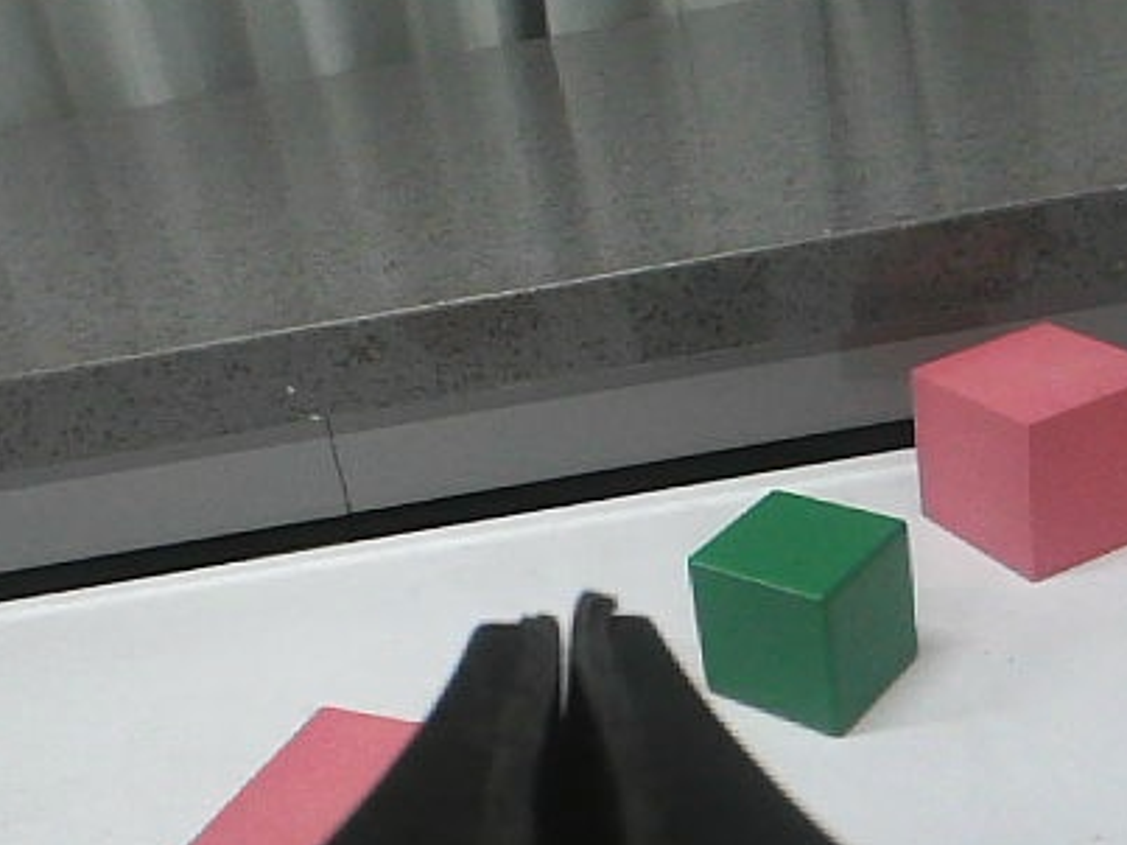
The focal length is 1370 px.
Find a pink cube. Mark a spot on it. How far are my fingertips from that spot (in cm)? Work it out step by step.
Where the fingertips would meet: pixel (555, 788), depth ≈ 11.6 cm
Pink cube: pixel (1041, 423), depth ≈ 43.7 cm
Ahead = object depth − fingertip depth = 43.7 − 11.6 = 32.1 cm
Right of the fingertips ≈ 15.2 cm
Down from the fingertips ≈ -2.4 cm
Straight-line distance = √(ahead² + right² + down²) = √(32.1² + 15.2² + (-2.4)²) = 35.6 cm
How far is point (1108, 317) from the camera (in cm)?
53.5
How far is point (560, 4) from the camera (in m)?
1.110
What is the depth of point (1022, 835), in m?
0.360
